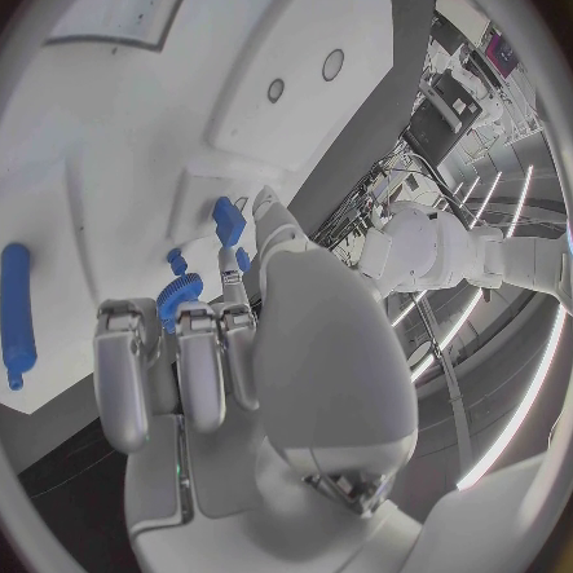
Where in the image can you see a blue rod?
(17,312)

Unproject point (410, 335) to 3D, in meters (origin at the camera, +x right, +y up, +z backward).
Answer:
(3.305, -1.044, -3.933)

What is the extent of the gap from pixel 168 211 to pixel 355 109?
219 millimetres

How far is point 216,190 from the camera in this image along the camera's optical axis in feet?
0.36

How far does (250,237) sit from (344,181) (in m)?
0.28

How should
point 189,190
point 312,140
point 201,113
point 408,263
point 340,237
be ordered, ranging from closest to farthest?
point 201,113 < point 189,190 < point 312,140 < point 408,263 < point 340,237

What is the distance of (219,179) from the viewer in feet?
0.34

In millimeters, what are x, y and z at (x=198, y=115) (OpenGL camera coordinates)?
(-45, 72, -67)

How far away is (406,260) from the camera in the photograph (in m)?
0.19

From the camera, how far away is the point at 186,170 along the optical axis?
8.6cm

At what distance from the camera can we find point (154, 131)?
0.181 ft

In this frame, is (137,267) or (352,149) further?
(352,149)

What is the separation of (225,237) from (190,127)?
64mm

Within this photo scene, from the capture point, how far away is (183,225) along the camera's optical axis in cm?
10.9

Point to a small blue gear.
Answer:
(177,298)

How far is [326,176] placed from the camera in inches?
10.82

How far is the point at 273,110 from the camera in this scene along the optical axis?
0.09 meters

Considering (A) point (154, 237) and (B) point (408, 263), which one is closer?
(A) point (154, 237)

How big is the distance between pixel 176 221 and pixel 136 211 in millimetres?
30
